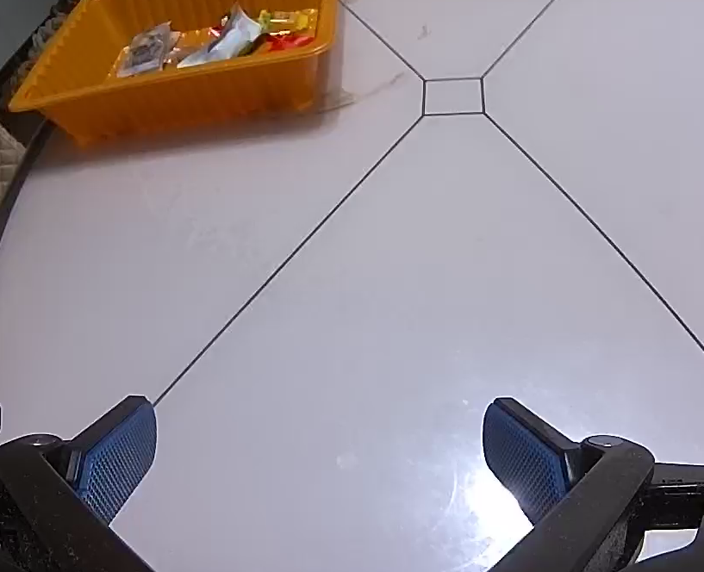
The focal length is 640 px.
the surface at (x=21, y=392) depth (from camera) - 37.1 cm
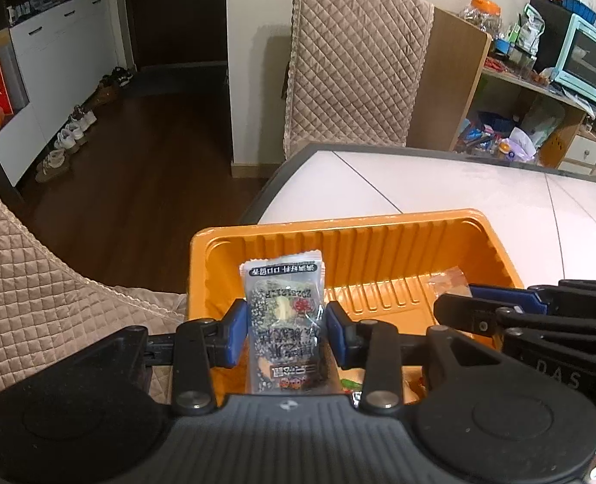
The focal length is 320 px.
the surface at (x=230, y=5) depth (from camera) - 89.7 cm
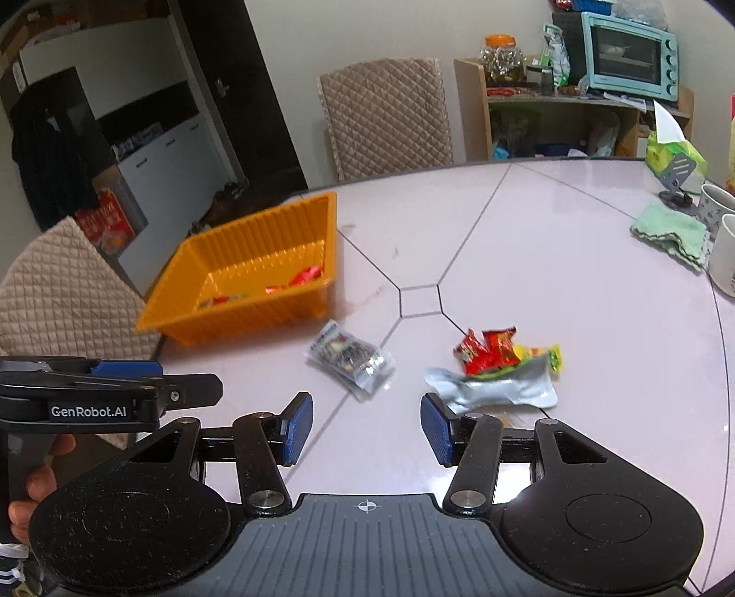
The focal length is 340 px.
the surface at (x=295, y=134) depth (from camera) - 134.4 cm
